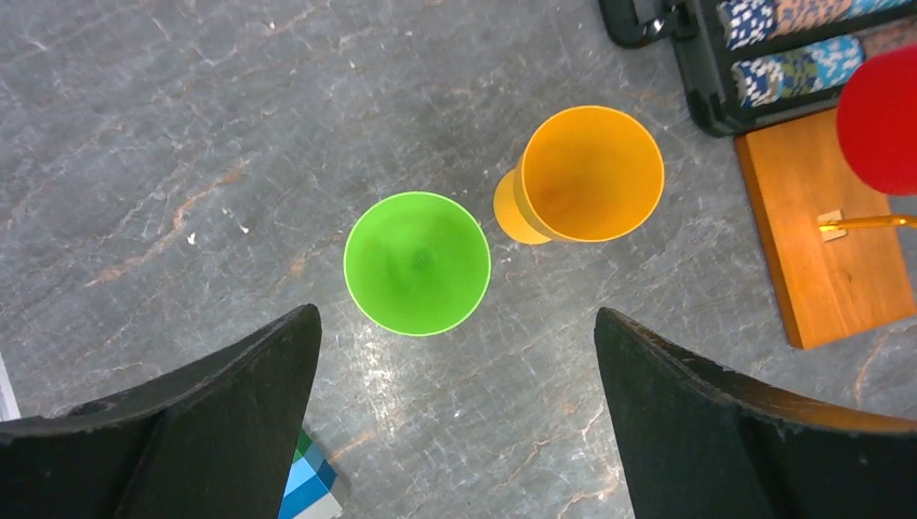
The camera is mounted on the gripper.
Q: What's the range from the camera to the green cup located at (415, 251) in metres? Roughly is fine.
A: 0.37
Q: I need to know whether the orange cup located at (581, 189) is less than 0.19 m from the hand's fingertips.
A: no
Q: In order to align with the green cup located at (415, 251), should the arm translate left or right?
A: left
